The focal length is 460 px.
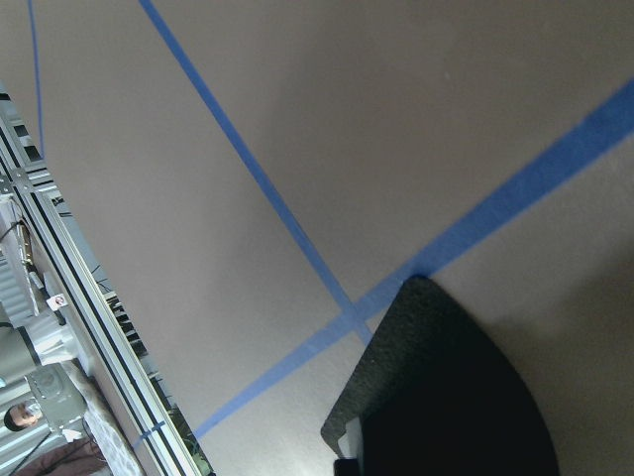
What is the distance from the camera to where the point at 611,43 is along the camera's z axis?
0.357 ft

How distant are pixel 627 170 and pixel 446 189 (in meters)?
0.055

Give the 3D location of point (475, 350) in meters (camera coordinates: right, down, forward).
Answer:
(0.059, 0.043, 0.172)

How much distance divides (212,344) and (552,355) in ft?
0.951

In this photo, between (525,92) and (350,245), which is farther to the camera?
(350,245)

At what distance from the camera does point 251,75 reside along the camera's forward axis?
8.60 inches

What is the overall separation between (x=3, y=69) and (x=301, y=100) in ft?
2.003

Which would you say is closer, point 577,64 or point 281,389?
point 577,64

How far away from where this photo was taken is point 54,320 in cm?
116.4

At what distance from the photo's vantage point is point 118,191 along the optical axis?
429 millimetres

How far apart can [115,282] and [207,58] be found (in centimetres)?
39.3

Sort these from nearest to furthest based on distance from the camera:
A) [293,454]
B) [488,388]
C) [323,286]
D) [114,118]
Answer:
[488,388], [323,286], [293,454], [114,118]

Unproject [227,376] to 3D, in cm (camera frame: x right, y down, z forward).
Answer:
(-7.5, 11.7, 38.3)

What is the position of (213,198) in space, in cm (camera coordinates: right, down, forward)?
(-6.6, -2.4, 29.1)

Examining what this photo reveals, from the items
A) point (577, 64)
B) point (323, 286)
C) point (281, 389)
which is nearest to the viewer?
point (577, 64)

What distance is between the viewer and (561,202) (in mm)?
131

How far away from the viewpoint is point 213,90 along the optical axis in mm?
247

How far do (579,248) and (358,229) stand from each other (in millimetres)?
89

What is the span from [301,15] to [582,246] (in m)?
0.132

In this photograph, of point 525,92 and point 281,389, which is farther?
point 281,389

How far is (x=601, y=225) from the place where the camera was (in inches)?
4.92

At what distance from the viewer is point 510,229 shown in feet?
0.478

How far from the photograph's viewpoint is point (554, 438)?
0.529ft
